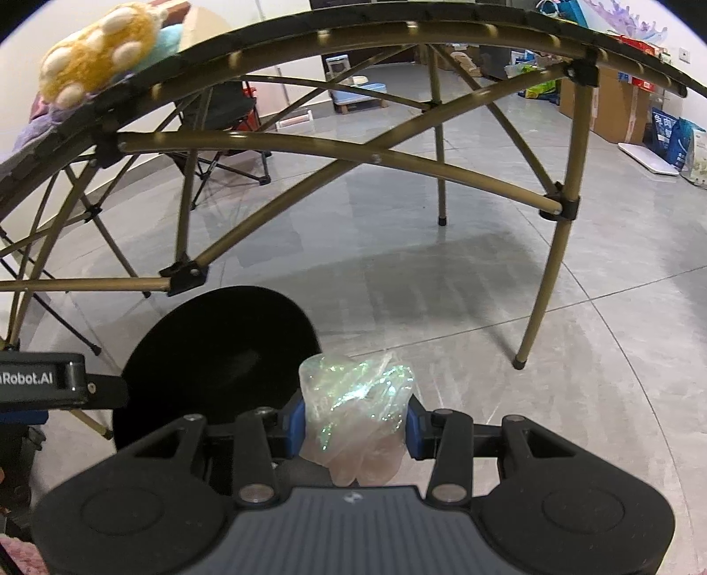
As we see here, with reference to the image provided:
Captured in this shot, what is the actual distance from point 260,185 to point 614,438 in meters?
1.280

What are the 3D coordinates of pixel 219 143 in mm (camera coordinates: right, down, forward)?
(-97, -126, 197)

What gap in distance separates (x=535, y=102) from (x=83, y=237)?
2916 millimetres

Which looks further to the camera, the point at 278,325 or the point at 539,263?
the point at 539,263

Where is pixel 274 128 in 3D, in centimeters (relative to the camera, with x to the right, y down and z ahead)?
(-44.5, -105.1, 155.5)

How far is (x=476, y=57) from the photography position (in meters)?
2.280

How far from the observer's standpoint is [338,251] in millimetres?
784

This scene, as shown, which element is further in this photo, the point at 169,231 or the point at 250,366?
the point at 169,231

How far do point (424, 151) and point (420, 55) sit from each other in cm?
308.8

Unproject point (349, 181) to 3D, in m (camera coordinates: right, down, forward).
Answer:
(-0.019, -0.456, 1.019)

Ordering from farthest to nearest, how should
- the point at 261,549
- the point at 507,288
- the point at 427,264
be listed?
the point at 427,264 → the point at 507,288 → the point at 261,549

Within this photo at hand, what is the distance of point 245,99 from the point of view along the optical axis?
42.11 inches

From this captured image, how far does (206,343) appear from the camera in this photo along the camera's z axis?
363 mm

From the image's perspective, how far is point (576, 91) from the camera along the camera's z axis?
7.55 inches

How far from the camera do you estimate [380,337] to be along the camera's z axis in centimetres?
60.5

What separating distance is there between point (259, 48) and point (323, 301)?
547 millimetres

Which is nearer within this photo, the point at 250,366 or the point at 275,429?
the point at 275,429

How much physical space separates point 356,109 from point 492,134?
0.842m

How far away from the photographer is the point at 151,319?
2.446ft

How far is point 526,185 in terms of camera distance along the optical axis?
888 mm

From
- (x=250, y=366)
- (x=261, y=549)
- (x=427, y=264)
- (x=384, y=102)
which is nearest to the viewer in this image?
(x=261, y=549)

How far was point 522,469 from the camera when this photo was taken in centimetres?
6.1

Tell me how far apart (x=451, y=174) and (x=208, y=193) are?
1216 millimetres
